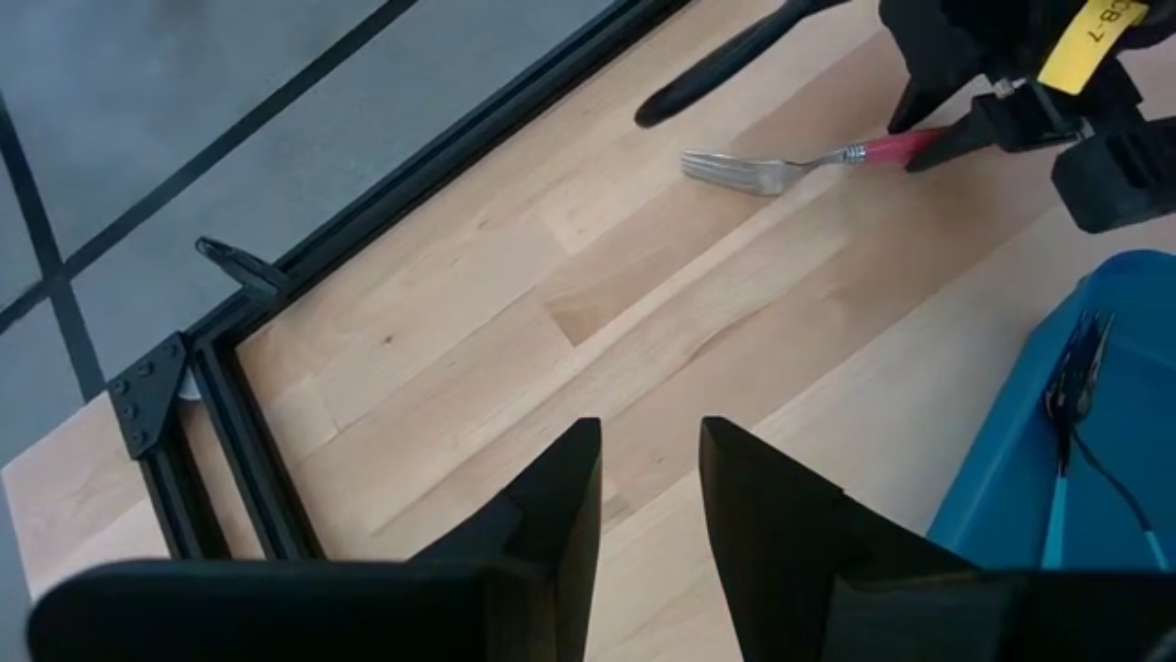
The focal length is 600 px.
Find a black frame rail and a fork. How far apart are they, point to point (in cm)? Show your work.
Black frame rail: pixel (197, 352), depth ≈ 38.1 cm
Fork: pixel (754, 175), depth ≈ 34.7 cm
Gap in the image plane ≈ 36.5 cm
Depth gap = 38.1 − 34.7 = 3.4 cm
Straight-line distance = √(gap in the image plane² + depth gap²) = √(36.5² + 3.4²) = 36.7 cm
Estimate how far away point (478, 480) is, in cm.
33.7
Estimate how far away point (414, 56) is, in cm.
153.3
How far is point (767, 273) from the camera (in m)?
0.33
